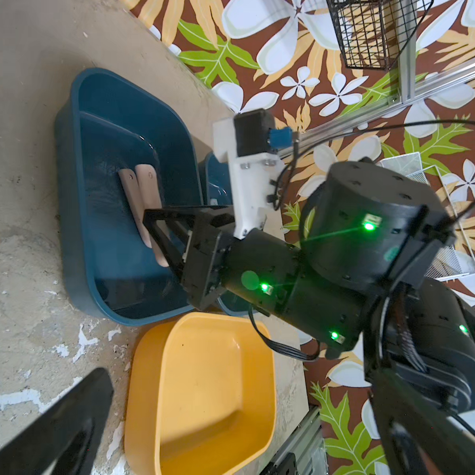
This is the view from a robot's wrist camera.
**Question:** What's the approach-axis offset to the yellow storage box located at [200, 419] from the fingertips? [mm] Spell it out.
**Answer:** One hundred fifty-six millimetres.

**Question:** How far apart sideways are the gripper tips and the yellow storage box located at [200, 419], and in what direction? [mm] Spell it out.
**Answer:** Left fifty-seven millimetres.

